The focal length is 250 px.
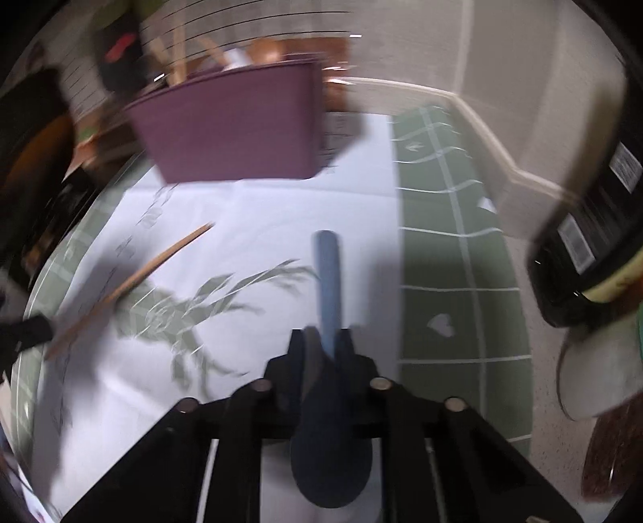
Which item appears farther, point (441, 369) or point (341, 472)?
point (441, 369)

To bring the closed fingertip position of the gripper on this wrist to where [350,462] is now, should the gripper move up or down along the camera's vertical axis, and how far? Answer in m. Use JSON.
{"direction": "down", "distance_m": 0.037}

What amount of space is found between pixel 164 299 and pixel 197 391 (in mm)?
71

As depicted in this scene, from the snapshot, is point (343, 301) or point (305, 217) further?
point (305, 217)

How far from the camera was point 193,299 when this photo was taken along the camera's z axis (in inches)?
5.71

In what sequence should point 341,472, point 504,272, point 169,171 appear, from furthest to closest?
point 169,171, point 504,272, point 341,472

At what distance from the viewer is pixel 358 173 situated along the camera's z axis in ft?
0.679

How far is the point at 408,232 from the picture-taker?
0.166 meters

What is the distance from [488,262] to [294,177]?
0.167 metres

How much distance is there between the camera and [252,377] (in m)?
0.117

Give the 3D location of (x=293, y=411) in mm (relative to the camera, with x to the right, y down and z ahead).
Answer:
(-9, 44, 70)

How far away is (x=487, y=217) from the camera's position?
0.497ft

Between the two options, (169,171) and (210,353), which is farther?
(169,171)

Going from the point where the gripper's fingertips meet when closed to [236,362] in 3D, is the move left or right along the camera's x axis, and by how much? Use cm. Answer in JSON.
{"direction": "left", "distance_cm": 4.6}

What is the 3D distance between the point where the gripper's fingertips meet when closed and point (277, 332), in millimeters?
25

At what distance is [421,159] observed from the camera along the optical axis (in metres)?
0.210

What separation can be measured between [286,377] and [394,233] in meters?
0.123

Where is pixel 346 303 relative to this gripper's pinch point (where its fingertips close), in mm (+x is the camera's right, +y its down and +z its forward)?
(14, -19, 10)

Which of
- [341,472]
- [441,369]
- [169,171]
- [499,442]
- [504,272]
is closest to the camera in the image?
[499,442]

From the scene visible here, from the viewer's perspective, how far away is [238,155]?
0.184 m

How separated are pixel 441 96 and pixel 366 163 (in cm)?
17.4

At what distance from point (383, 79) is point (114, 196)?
0.372 meters

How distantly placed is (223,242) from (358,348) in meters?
0.118

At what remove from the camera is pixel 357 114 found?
0.280 m

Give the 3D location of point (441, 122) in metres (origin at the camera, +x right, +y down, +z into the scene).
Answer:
(0.135, -0.169, 0.215)

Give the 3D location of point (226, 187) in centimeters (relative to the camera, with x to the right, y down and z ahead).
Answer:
(-8.5, -7.8, 20.4)

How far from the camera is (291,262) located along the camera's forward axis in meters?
0.157
